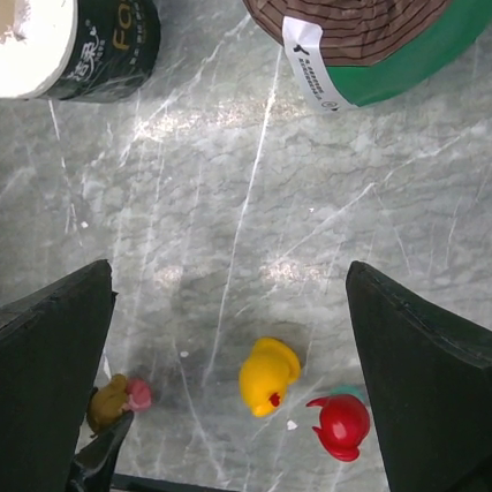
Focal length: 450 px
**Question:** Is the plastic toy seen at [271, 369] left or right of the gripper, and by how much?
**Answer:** Looks like 2.4 cm right.

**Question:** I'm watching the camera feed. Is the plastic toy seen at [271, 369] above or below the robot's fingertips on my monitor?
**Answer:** In the image, the plastic toy seen at [271, 369] is below the robot's fingertips.

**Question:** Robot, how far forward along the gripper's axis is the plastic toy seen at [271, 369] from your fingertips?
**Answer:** Around 4.1 cm forward.

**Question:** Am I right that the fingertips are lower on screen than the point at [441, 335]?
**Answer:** No.

